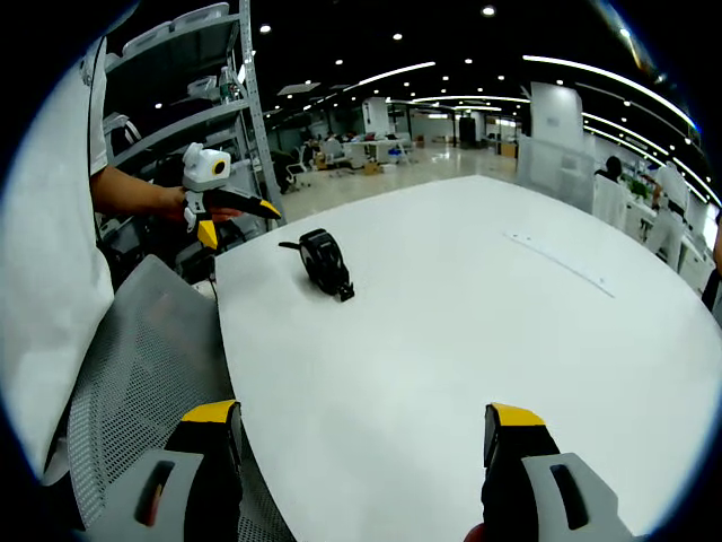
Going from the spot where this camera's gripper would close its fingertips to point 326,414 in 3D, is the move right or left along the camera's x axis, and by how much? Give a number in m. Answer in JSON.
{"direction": "left", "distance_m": 0.040}

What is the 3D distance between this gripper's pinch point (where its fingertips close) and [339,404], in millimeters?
105

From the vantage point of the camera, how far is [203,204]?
0.304 m

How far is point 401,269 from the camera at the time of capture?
37.5cm

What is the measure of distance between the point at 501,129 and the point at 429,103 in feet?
6.221

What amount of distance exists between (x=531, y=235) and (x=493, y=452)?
50.3 cm

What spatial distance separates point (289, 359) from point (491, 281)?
0.985ft

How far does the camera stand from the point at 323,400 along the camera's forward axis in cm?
21.8

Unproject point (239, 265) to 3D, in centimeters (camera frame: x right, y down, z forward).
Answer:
(-28.1, -4.9, 48.9)

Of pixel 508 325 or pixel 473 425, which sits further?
pixel 508 325

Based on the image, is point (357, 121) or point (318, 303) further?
point (357, 121)

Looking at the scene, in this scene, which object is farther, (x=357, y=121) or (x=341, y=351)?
(x=357, y=121)

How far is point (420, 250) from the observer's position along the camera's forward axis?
0.415 meters

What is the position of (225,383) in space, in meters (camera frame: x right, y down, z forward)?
(-0.193, 0.134, 0.274)

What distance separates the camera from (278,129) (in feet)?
15.043

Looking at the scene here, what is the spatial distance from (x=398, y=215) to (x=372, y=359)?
1.337 feet

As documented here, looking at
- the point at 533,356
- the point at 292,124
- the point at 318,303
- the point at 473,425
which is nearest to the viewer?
the point at 473,425

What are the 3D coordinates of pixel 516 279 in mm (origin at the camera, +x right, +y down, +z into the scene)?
(238, -12, 320)

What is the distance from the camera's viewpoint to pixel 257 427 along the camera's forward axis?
0.195 meters

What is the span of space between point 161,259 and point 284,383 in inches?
47.53

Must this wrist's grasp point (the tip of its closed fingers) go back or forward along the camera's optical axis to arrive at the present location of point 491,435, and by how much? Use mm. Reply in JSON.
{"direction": "back", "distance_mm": 48}

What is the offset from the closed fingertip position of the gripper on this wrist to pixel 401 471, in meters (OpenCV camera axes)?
(0.027, 0.091, 0.029)

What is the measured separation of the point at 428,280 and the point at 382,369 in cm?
16.0

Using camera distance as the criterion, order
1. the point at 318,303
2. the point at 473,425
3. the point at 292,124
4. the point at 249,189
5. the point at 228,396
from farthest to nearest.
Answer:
the point at 292,124, the point at 249,189, the point at 318,303, the point at 228,396, the point at 473,425

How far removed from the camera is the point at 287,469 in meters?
0.161

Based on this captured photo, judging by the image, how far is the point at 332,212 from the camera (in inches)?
26.01

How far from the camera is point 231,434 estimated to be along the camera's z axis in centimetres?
7.8
